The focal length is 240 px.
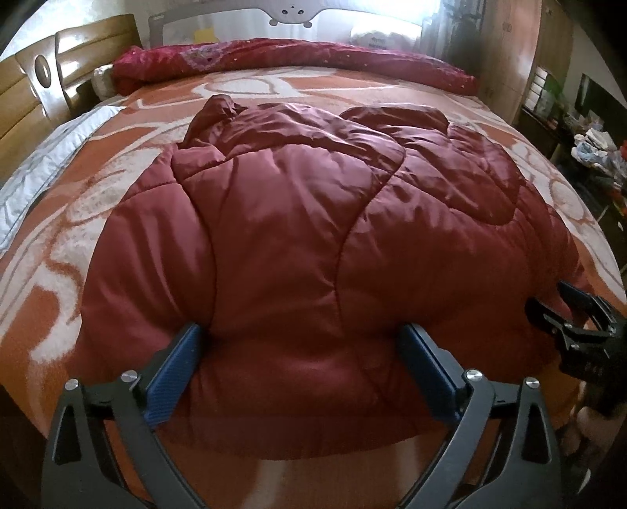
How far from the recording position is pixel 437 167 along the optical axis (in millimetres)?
145

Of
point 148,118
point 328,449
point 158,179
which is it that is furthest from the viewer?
point 148,118

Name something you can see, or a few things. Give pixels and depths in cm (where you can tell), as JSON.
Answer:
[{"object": "dark red quilted padded jacket", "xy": [313, 219]}, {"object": "rolled red quilt", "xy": [313, 58], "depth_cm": 73.7}]

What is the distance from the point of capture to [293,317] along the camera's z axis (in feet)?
0.32

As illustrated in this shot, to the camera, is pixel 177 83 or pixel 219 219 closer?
pixel 219 219

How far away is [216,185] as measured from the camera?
12.4 cm

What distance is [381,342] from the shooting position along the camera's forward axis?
0.327 ft

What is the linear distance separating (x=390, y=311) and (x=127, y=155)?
49.8cm

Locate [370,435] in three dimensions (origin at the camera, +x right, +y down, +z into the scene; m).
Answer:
(0.032, 0.082, 0.085)

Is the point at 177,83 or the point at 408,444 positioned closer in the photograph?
the point at 408,444

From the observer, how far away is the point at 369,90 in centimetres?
56.9

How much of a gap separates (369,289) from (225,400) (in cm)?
7.9

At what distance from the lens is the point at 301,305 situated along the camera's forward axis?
0.327 feet

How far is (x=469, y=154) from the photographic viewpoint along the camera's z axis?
0.17 metres

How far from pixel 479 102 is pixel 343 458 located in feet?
4.50

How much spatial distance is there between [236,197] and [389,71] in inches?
42.76

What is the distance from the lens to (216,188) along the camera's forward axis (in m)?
0.12

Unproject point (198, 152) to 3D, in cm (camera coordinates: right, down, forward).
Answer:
(-7.7, -7.8, 15.8)
